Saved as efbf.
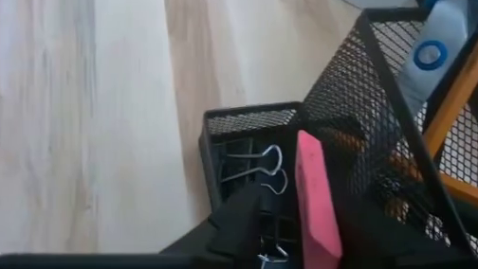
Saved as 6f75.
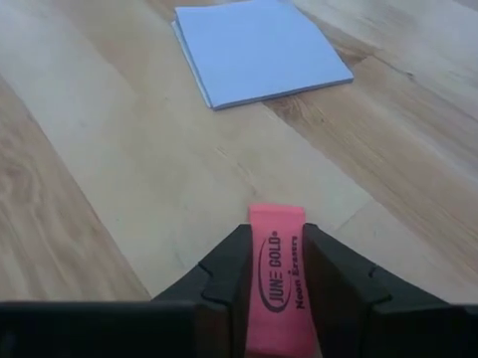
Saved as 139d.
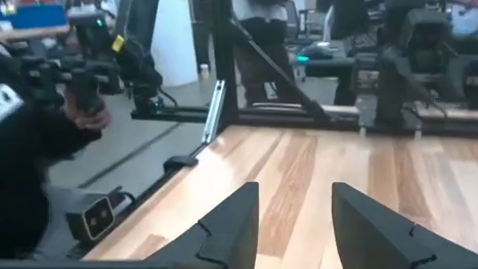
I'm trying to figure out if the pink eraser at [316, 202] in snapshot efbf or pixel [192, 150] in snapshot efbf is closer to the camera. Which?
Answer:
The pink eraser at [316, 202] in snapshot efbf sits closer.
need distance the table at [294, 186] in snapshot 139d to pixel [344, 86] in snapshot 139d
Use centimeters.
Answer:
The distance is about 69.9 centimeters.
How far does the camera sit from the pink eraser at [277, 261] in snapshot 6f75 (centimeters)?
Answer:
Roughly 9.5 centimeters from the viewpoint.
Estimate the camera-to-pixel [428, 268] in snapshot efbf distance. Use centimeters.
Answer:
Around 4.6 centimeters.
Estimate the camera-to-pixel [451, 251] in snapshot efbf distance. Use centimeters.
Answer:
The depth is 5.9 centimeters.
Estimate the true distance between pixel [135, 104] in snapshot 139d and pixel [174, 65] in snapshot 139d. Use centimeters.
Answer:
I'd say 268.0 centimeters.
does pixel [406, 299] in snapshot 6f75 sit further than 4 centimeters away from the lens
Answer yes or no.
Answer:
yes
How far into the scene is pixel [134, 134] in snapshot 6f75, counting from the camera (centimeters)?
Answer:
It's 13.2 centimeters away.
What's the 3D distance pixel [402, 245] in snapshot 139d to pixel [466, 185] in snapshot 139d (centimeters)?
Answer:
They're about 51.8 centimeters apart.
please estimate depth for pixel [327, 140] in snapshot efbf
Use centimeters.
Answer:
Somewhere near 13.9 centimeters.
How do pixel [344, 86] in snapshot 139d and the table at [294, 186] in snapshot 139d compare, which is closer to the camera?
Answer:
The table at [294, 186] in snapshot 139d, by the look of it.
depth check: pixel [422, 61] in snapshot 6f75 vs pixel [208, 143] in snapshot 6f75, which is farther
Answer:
Farther: pixel [422, 61] in snapshot 6f75
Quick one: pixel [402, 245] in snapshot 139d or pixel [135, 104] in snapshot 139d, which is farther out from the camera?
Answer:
That would be pixel [135, 104] in snapshot 139d.
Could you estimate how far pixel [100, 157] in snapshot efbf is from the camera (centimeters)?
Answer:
Pixel [100, 157] in snapshot efbf sits about 16.7 centimeters away.
